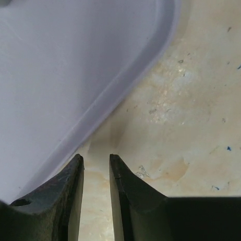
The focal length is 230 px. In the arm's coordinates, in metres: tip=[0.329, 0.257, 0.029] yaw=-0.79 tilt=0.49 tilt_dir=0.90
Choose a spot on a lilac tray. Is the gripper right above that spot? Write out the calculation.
Lilac tray: pixel (12, 78)
Going straight down, the gripper lands at: (98, 150)
Offset right in the image ≈ -0.053 m
Offset up in the image ≈ 0.050 m
Image right, in the arm's axes = (cos(yaw), sin(yaw)) = (cos(-0.79), sin(-0.79)) = (0.704, -0.710)
Image up, in the arm's axes = (-sin(yaw), cos(yaw)) = (0.710, 0.704)
Move = offset right * image right + offset up * image up = -0.053 * (0.704, -0.710) + 0.050 * (0.710, 0.704) = (-0.002, 0.073) m
New position = tip + move = (0.329, 0.257) + (-0.002, 0.073) = (0.327, 0.330) m
Length of the move = sqrt((-0.002)^2 + 0.073^2) = 0.073 m
Lined up (within 0.02 m)? 0.073 >= 0.02, so no
